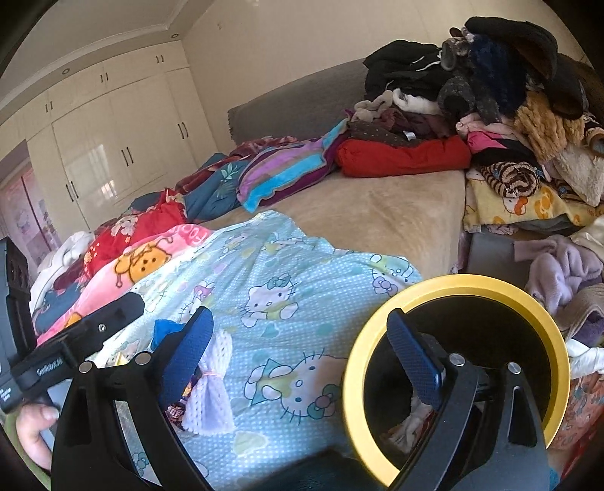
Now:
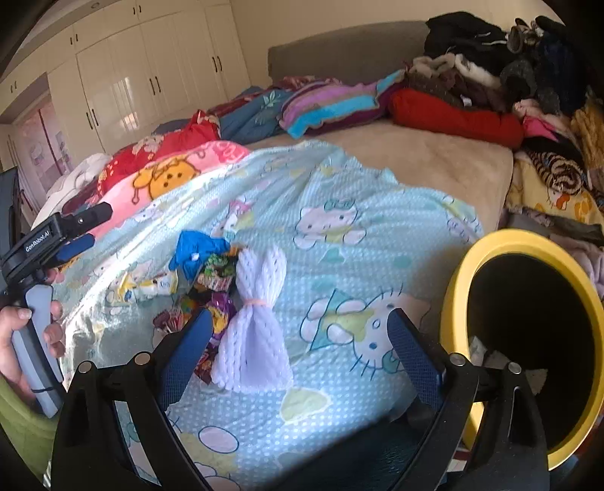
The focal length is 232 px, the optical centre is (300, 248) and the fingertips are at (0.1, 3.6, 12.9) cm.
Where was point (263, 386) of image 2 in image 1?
[218, 431]
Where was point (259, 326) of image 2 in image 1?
[211, 391]
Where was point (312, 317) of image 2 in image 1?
[251, 381]
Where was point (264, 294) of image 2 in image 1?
[214, 368]
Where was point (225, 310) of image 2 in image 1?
[189, 381]
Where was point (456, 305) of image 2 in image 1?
[351, 368]
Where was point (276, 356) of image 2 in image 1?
[222, 411]
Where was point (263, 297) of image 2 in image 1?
[214, 370]
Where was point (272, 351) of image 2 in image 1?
[219, 408]
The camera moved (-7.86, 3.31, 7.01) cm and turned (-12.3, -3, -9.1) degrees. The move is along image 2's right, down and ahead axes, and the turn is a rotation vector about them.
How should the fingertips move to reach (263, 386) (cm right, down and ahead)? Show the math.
In image 1: (218, 431)
Lens distortion: too large to triangulate
Depth by eye ≈ 14.6 cm
Right of the camera ≈ -2.7 cm
Down from the camera ≈ 10.1 cm
Offset = (right, down, depth) - fingertips = (-2.7, 10.1, 14.6) - (0.1, 3.6, 12.9) = (-2.8, 6.5, 1.7) cm
Would closing now pinch that exact spot? no
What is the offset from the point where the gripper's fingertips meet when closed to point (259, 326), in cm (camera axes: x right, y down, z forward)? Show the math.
In image 1: (211, 391)
Lens distortion: too large to triangulate
Depth by eye ≈ 18.2 cm
Right of the camera ≈ -3.4 cm
Down from the camera ≈ 6.5 cm
Offset = (right, down, depth) - fingertips = (-3.4, 6.5, 18.2) - (0.1, 3.6, 12.9) = (-3.5, 2.9, 5.3) cm
Would closing now pinch that exact spot? no
